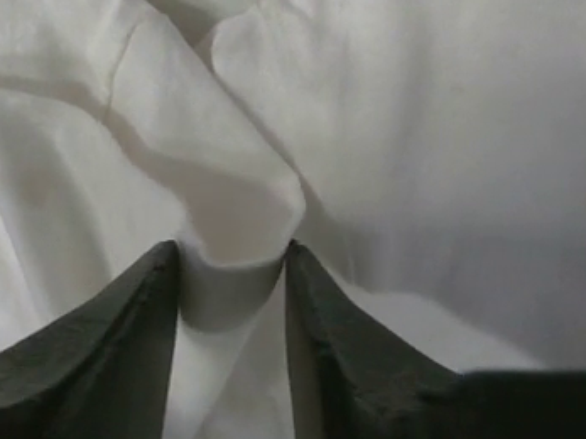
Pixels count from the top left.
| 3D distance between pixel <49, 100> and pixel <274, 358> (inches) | 3.7 |
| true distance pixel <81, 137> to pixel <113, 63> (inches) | 0.9 |
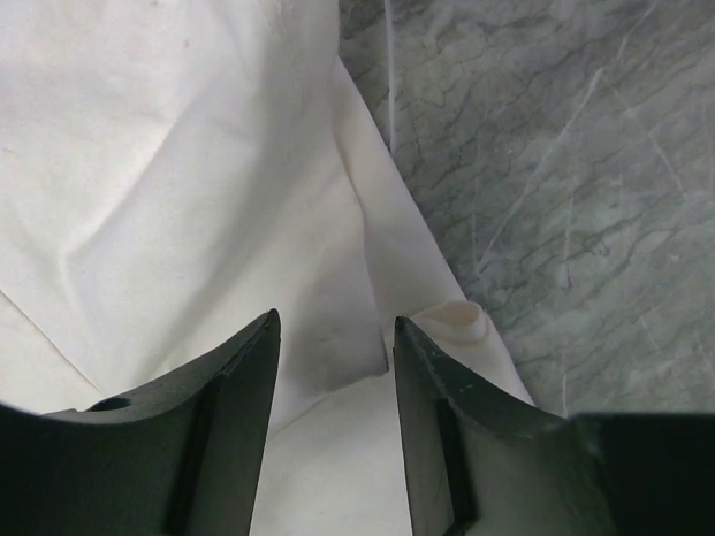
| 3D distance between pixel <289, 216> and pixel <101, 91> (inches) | 3.0 |
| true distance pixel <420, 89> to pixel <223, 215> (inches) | 3.5 |
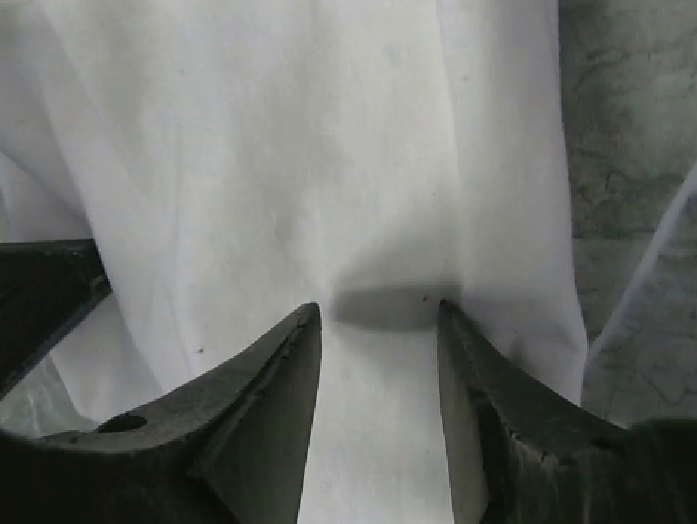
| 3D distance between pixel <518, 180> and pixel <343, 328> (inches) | 2.8 |
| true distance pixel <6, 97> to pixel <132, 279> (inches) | 3.1 |
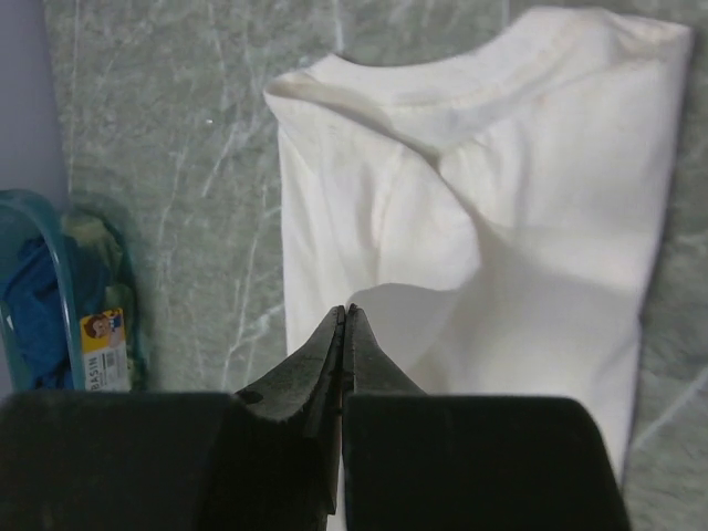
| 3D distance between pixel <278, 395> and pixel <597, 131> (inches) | 7.7 |
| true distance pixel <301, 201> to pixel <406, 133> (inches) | 3.8 |
